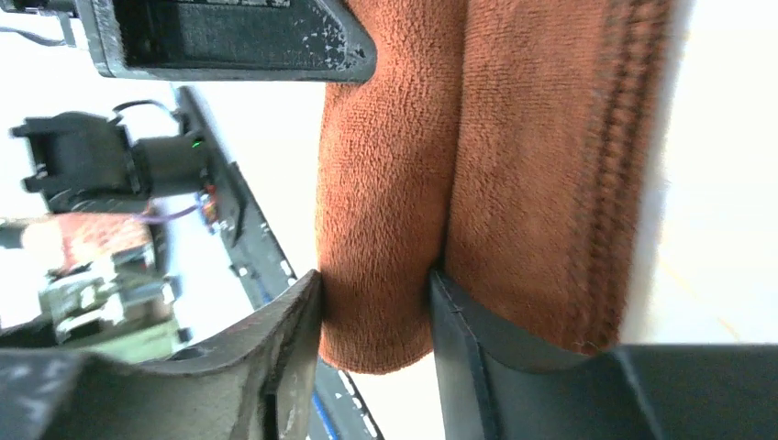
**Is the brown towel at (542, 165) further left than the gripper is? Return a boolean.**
false

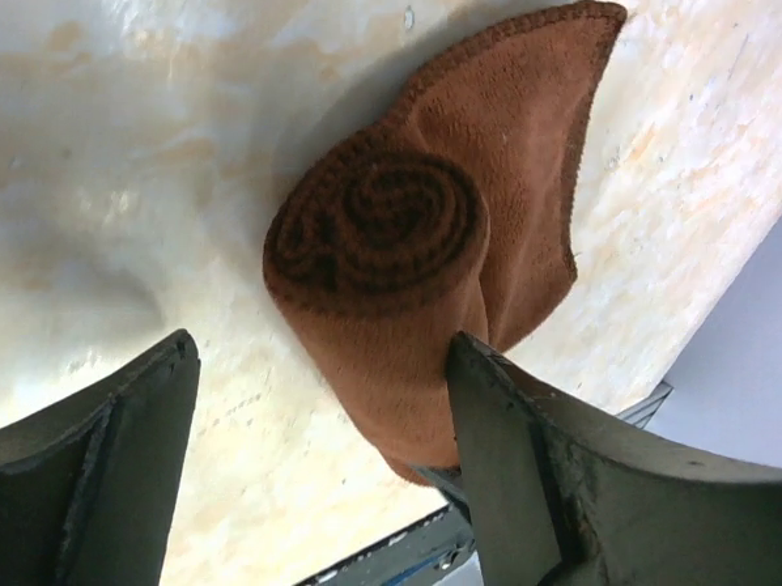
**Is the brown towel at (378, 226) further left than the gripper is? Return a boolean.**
false

